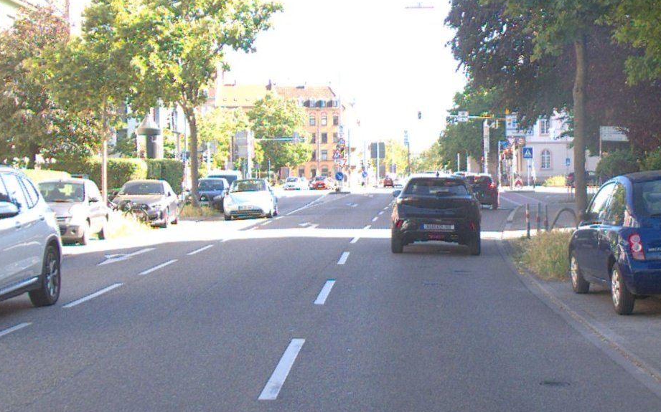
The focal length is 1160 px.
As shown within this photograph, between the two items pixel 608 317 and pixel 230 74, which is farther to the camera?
pixel 230 74

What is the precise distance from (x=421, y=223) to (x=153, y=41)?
42.2ft

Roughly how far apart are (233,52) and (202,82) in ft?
5.87

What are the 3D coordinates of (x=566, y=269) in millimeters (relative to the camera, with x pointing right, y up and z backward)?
(3574, -909, -17366)

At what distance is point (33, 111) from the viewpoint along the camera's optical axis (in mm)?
54141

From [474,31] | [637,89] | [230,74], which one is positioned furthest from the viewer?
[474,31]

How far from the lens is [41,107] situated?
54546mm

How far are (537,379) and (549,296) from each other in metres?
6.33

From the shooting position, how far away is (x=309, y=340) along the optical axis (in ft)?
35.4

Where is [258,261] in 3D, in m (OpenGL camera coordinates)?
(-1.22, -0.91, -20.11)

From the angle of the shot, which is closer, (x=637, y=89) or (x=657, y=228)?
(x=657, y=228)

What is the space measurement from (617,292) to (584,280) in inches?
84.9

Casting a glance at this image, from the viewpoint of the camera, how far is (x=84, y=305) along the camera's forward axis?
14422 mm

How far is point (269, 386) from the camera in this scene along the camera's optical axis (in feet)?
28.0

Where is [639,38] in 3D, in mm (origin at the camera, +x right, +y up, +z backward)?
(5893, 3053, -21728)

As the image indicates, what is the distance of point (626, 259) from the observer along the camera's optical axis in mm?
12487

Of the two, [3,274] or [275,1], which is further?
[275,1]

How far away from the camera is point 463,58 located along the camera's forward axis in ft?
162

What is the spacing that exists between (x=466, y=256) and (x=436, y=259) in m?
1.05

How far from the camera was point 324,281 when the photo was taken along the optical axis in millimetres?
17037

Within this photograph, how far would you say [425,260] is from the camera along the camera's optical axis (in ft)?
68.3

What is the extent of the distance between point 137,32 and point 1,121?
24.6m

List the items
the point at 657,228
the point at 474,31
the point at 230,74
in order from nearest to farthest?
the point at 657,228
the point at 230,74
the point at 474,31
